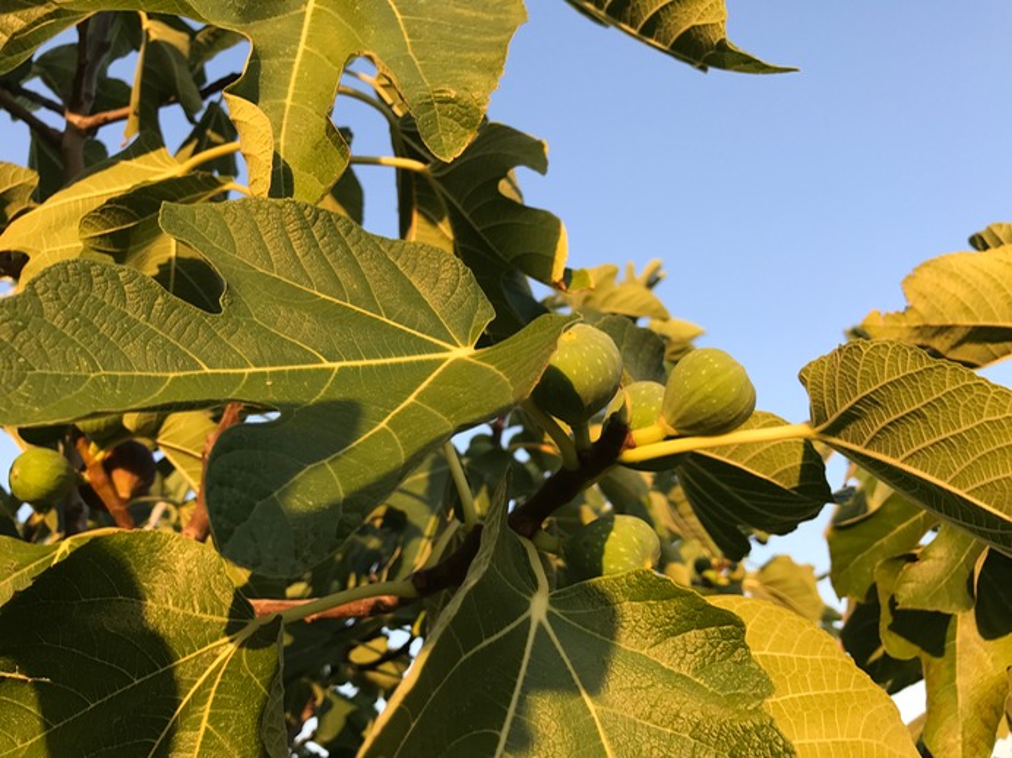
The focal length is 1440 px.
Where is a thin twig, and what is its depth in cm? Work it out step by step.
Position in the image: (201, 508)
Edges: (192, 539), (230, 403)
Span in pixels = sqrt((230 - 192)**2 + (539 - 403)**2) = 141 px
Actual span ~ 7.7 cm
Distance = focal length * actual span / span in pixels = 1440 * 7.7 / 141 = 78.6 cm
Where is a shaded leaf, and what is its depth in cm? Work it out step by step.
Position in the image: (486, 215)
Edges: (410, 119), (538, 310)
Span in pixels = sqrt((538 - 410)**2 + (310 - 119)**2) = 230 px
Actual span ~ 13.5 cm
Distance = focal length * actual span / span in pixels = 1440 * 13.5 / 230 = 84.5 cm
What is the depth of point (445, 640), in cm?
55.9
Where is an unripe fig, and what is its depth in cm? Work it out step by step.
Position in the image: (579, 375)
Edges: (556, 416), (603, 332)
Span in pixels = sqrt((603 - 556)**2 + (416 - 332)**2) = 96 px
Actual span ~ 4.1 cm
Distance = focal length * actual span / span in pixels = 1440 * 4.1 / 96 = 61.5 cm
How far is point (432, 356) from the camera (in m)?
0.590
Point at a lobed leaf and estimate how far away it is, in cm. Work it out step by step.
Position in the image: (753, 486)
Edges: (686, 496), (825, 473)
Span in pixels = sqrt((825 - 686)**2 + (496 - 473)**2) = 141 px
Actual span ~ 7.1 cm
Distance = focal length * actual span / span in pixels = 1440 * 7.1 / 141 = 72.5 cm
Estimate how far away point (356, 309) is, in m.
0.599
